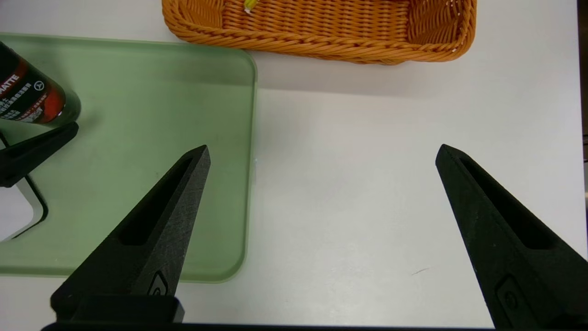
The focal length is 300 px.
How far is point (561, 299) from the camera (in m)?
0.060
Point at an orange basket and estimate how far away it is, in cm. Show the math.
Position in the image: (321, 44)
Edges: (172, 32), (475, 32)
Span in pixels = 475 - 172 = 303 px
Real span ≈ 29.1 cm
Depth = focal length · real span / span in pixels = 300 · 29.1 / 303 = 28.8 cm
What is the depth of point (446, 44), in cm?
28.6
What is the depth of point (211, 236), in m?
0.335
